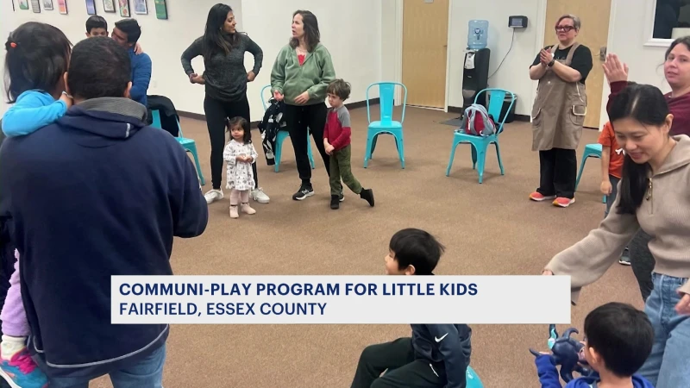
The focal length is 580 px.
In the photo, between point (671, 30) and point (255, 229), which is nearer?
point (255, 229)

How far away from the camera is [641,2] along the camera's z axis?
19.0 ft

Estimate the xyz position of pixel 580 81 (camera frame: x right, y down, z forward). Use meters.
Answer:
(1.60, -0.76, 3.90)

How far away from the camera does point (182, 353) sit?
245 cm

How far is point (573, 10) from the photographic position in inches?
255

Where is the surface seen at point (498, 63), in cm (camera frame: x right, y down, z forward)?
(194, -165, 725)

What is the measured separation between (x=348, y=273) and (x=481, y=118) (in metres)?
2.15

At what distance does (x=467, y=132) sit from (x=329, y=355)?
2883 millimetres

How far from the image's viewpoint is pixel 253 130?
22.5ft

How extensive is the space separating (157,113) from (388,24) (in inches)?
179

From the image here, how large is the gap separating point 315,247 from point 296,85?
4.13ft

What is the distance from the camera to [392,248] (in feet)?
5.63

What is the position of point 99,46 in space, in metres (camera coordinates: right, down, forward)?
(-0.54, -0.32, 1.26)

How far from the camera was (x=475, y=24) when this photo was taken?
712 cm

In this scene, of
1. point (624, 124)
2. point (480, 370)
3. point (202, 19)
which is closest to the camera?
point (624, 124)

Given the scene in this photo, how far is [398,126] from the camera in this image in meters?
5.13

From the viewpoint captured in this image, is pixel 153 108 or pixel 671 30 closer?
pixel 153 108

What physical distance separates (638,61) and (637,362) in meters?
5.51

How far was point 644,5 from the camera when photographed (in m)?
5.77

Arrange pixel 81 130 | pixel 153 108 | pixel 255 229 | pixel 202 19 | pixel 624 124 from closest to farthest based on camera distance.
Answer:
pixel 81 130 < pixel 624 124 < pixel 255 229 < pixel 153 108 < pixel 202 19

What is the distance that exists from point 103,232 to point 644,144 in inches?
52.7

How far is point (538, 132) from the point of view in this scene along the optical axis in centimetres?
407

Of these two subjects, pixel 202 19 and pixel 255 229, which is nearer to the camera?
pixel 255 229
